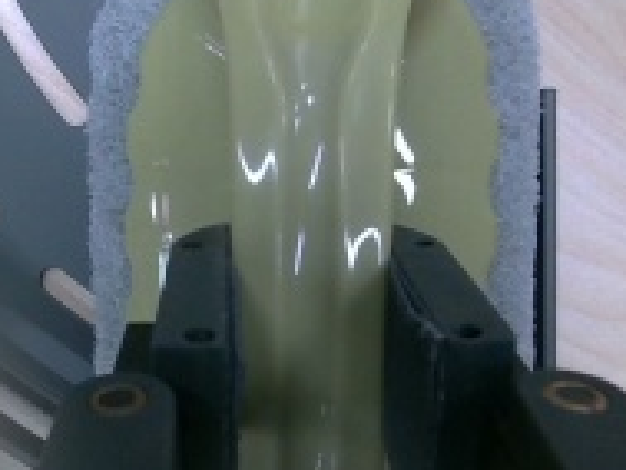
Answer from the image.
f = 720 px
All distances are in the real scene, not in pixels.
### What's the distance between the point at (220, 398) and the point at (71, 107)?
I get 0.149 m.

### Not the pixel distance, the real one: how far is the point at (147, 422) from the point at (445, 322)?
That's roughly 0.034 m.

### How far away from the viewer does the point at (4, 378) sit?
It's roughly 0.202 m from the lens.

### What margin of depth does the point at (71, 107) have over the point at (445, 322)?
Something like 0.120 m.

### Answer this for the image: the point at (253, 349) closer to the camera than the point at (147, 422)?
no

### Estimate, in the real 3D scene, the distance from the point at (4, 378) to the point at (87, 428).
Straight line: 0.156 m.

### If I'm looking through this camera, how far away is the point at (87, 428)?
The depth is 0.065 m.

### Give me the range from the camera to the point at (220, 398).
Estimated at 0.075 m.

